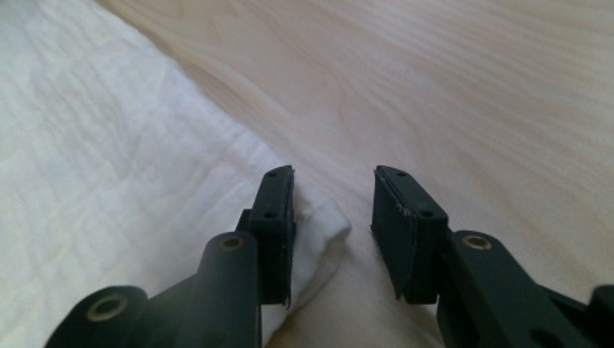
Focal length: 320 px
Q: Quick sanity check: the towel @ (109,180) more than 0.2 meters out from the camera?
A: nope
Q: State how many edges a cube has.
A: A cube has 12 edges.
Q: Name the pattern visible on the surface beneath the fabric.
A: Wood grain
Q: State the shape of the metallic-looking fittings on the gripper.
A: Round
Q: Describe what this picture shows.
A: A black two-fingered gripper is positioned around the corner of a white cloth lying on a light wooden surface.
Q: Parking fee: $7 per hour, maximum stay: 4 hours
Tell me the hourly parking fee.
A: The parking fee is $7 per hour.
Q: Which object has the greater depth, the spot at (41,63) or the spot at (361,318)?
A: spot at (41,63)
